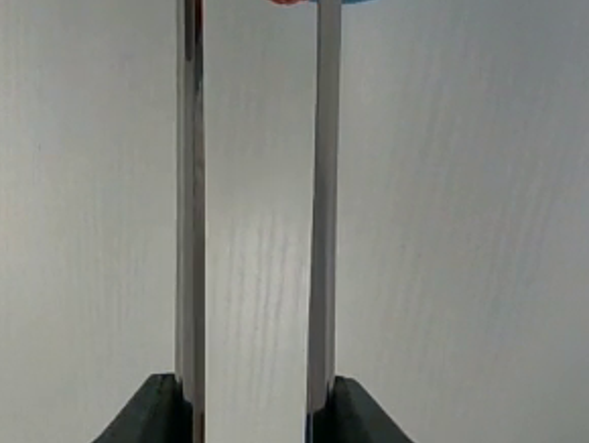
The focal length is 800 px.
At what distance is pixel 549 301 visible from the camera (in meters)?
0.31

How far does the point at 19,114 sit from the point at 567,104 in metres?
0.19

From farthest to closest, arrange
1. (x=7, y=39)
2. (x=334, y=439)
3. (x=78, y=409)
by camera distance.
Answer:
1. (x=78, y=409)
2. (x=7, y=39)
3. (x=334, y=439)

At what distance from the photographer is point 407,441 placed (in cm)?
10.9

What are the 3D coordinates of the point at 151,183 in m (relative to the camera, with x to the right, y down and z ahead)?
(-0.052, -0.013, 0.290)

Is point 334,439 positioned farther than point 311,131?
No

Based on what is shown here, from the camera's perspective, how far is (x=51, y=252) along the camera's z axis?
0.30m

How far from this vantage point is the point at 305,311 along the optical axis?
308 mm

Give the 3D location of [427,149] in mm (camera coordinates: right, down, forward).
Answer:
(47, -25, 291)

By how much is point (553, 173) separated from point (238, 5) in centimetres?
12.8

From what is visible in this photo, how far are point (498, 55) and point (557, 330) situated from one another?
0.11 meters

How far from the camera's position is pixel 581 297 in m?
0.31

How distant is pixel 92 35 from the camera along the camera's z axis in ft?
0.90

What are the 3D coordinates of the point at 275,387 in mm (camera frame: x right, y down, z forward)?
(-8, 67, 317)

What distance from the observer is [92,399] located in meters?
0.32

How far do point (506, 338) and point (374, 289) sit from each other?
5.7 cm

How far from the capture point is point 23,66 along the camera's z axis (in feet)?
0.91

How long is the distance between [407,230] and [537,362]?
0.08m

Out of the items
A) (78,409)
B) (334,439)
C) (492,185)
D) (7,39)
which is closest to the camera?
(334,439)

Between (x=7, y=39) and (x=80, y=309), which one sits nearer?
(x=7, y=39)

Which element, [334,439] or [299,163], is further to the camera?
[299,163]

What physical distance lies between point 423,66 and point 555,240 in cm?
8.4

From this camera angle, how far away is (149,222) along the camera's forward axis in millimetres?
295
